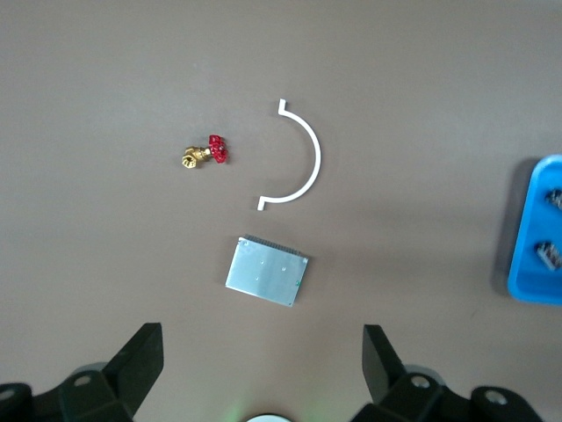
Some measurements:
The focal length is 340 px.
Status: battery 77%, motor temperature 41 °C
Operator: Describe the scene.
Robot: A plain grey-beige surface holds a small brass valve with a red handle, a curved white piece and a silvery rectangular block. At the right edge is part of a blue tray with small metallic items in it. Two black gripper fingers reach in from the bottom, with part of a pale round object between them.
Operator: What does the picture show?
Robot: It shows a few small hardware-like items and a blue tray on a plain grey-beige surface, with black gripper parts at the bottom.
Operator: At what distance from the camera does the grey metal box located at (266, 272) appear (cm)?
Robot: About 62.2 cm
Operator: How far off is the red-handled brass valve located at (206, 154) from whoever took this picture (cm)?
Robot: About 60.0 cm
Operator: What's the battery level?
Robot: The battery is at 77%.
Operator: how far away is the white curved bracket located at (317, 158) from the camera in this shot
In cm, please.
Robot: About 60.3 cm
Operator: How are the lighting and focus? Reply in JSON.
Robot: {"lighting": "soft and fairly even, with faint shadows", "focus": "mostly clear"}
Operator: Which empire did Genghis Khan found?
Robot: The Mongol Empire
